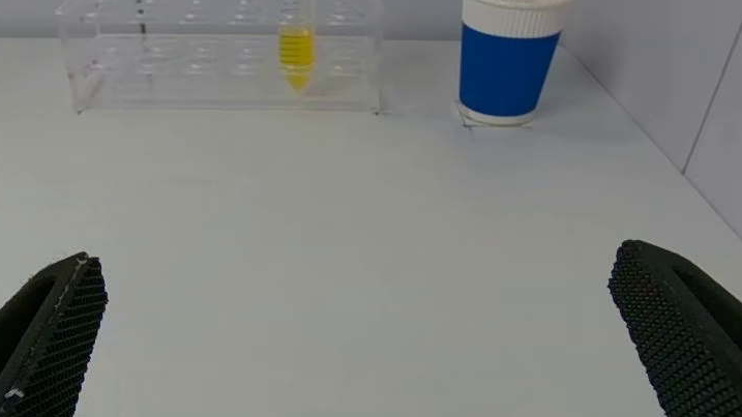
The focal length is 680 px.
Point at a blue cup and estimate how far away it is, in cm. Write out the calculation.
Position in the image: (510, 27)
Endpoints: (461, 48), (553, 52)
Span in pixels = √((553 - 461)² + (52 - 48)²) = 92 px
Physical span ≈ 6.4 cm
Depth = focal length · physical span / span in pixels = 680 · 6.4 / 92 = 47.3 cm
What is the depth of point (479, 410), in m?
0.28
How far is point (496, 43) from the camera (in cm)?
46.4
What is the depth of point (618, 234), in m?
0.39
